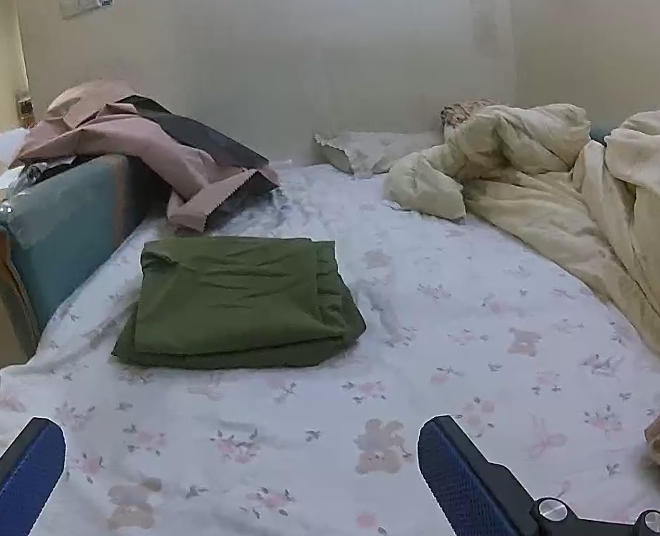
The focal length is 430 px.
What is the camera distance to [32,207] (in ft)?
1.635

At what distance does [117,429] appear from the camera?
1.205 feet

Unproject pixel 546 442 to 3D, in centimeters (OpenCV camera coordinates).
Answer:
(22.9, 16.6, 37.0)

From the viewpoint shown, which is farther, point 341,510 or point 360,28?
point 360,28

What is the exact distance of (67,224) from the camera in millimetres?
605

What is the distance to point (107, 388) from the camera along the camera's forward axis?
43.2 cm

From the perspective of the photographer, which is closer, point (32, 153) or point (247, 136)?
point (32, 153)

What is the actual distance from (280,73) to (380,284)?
1.222m

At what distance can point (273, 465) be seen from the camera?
0.347 metres

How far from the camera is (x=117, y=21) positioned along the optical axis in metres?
1.380

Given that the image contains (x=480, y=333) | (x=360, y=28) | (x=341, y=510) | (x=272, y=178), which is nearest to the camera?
(x=341, y=510)

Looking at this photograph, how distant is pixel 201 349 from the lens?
484 millimetres

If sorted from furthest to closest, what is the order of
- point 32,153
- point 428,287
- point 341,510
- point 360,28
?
point 360,28 → point 32,153 → point 428,287 → point 341,510

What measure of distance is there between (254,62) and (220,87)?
0.169m

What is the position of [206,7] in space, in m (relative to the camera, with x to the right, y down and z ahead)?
(-0.431, -1.047, 1.431)

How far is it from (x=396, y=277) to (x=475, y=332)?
0.194 meters

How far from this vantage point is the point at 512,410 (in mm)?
417

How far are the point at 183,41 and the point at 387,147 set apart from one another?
0.897 meters

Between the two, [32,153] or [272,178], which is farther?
[272,178]

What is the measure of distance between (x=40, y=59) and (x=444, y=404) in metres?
1.922

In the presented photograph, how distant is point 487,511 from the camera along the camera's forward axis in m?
0.075

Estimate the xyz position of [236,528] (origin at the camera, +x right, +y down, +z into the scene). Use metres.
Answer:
(-0.063, 0.198, 0.279)

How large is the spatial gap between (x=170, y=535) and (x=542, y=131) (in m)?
1.115
